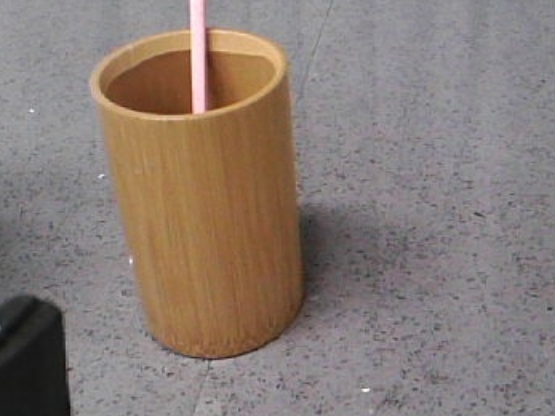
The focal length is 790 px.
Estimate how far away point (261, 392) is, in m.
0.34
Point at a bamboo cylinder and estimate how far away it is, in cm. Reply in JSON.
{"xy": [203, 181], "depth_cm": 30.7}
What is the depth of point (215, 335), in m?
0.35
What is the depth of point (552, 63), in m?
0.57
